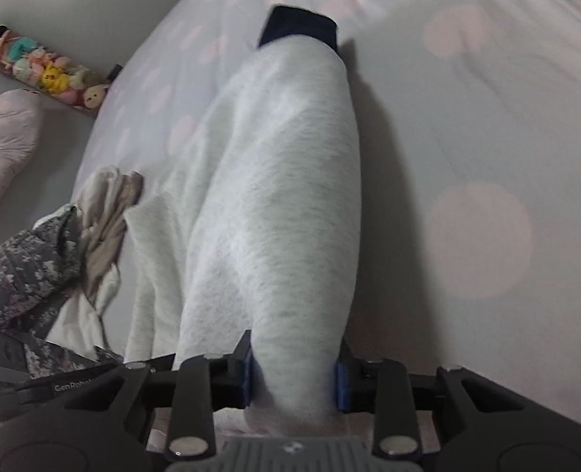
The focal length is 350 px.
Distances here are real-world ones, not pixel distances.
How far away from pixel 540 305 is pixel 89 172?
3.375ft

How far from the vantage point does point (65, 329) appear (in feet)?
1.53

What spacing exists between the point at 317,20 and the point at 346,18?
0.341 feet

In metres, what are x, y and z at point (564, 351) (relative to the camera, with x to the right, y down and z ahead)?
(0.136, 0.055, 0.131)

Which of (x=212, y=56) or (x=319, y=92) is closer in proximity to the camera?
(x=319, y=92)

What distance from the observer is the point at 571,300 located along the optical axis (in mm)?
137

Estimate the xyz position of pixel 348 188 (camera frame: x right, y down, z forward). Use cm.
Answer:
(2.7, -2.2, 16.0)

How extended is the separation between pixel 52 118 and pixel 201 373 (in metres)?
2.33

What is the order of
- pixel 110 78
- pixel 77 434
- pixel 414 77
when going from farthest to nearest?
pixel 110 78, pixel 414 77, pixel 77 434

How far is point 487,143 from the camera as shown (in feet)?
0.65

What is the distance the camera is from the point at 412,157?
232 millimetres

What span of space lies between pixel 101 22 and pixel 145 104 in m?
1.54

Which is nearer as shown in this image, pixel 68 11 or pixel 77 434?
pixel 77 434

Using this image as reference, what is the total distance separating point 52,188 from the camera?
1629 millimetres

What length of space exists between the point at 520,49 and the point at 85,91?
7.594 ft

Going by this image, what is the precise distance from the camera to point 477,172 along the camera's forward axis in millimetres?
196

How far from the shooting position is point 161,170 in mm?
504

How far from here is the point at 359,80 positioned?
293 mm

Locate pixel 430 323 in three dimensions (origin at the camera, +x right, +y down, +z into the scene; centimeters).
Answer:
(8.0, 4.9, 18.6)

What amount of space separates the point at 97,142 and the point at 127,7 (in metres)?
1.25

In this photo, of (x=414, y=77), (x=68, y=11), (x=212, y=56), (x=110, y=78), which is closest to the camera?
(x=414, y=77)

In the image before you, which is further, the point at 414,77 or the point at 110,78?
the point at 110,78

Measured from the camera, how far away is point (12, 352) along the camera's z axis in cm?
42.6
